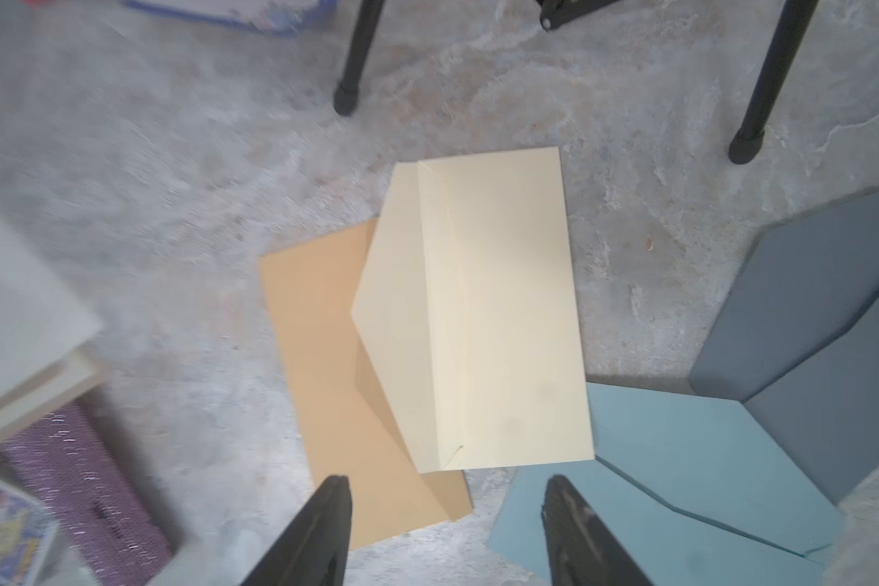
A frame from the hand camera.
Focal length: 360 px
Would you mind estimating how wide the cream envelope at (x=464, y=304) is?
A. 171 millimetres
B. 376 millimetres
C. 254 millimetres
A.
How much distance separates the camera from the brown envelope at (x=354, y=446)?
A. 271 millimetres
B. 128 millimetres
A.
